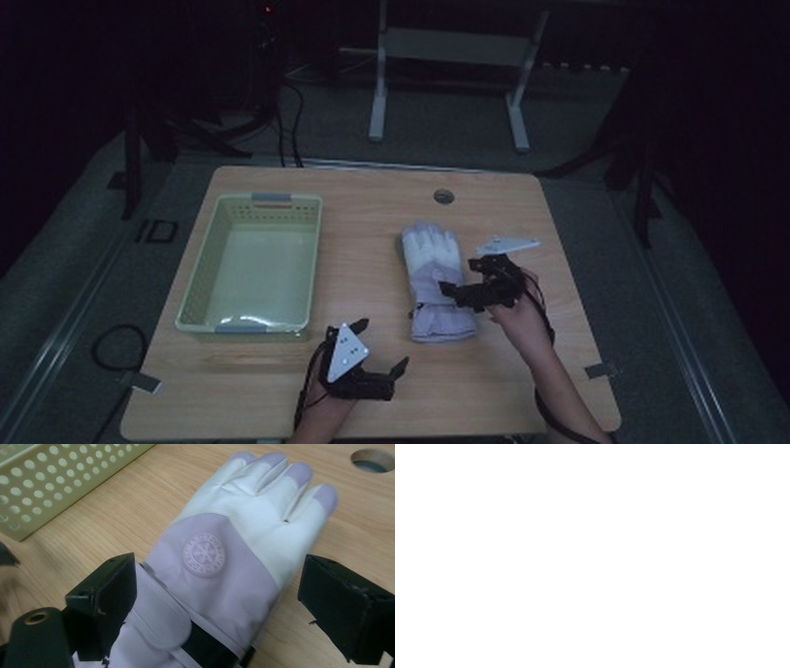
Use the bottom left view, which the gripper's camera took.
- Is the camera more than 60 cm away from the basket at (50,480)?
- No.
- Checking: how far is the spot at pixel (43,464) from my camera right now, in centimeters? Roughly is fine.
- 23 cm.
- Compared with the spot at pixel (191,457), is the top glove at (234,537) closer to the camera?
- Yes.
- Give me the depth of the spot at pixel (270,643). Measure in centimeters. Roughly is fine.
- 17 cm.
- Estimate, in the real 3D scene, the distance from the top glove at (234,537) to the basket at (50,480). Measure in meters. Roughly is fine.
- 0.24 m.
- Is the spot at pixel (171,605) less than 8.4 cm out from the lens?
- No.
